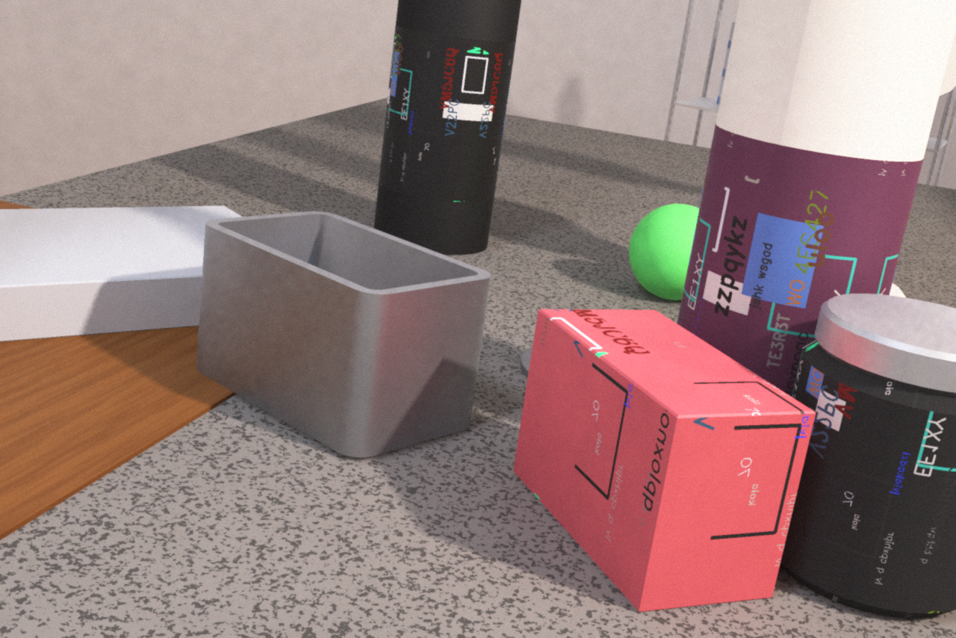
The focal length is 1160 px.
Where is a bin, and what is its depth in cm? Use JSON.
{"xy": [341, 329], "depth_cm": 48.4}
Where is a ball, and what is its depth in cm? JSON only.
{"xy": [663, 249], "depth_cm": 77.6}
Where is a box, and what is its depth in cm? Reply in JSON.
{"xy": [660, 456], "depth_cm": 39.5}
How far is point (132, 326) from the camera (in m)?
0.602
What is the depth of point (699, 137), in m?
4.476
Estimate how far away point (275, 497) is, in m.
0.455
